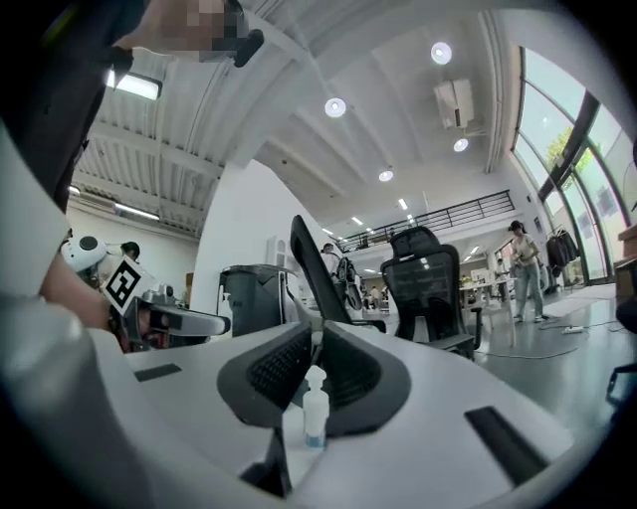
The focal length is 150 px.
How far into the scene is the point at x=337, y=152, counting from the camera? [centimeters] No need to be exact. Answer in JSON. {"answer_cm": 510}
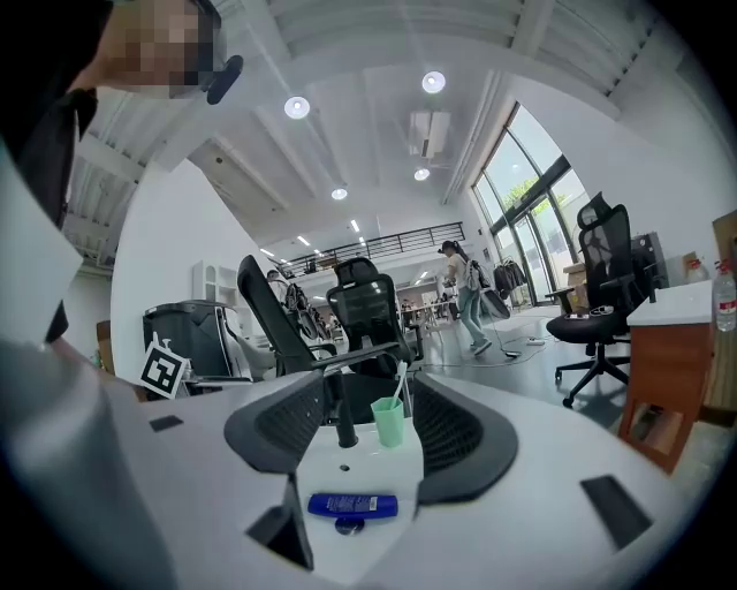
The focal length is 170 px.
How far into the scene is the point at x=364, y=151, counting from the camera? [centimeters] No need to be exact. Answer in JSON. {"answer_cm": 458}
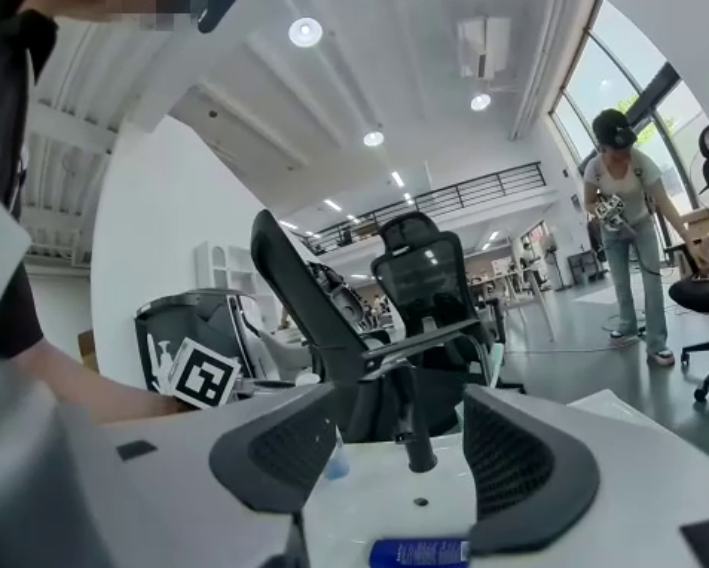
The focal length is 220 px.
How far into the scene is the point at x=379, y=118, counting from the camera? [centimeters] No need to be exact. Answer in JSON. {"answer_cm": 524}
